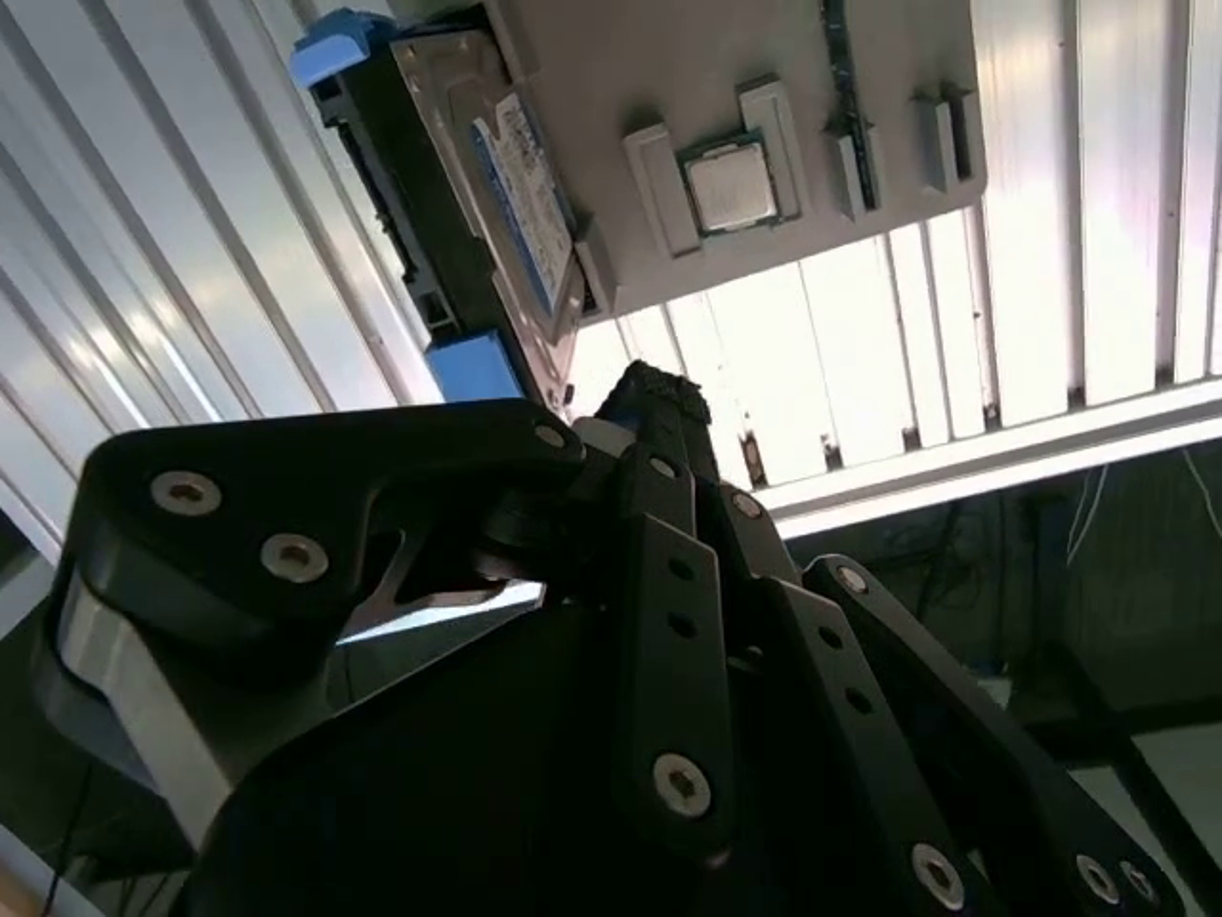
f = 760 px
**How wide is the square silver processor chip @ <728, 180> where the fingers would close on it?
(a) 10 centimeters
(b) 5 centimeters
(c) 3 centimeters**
c

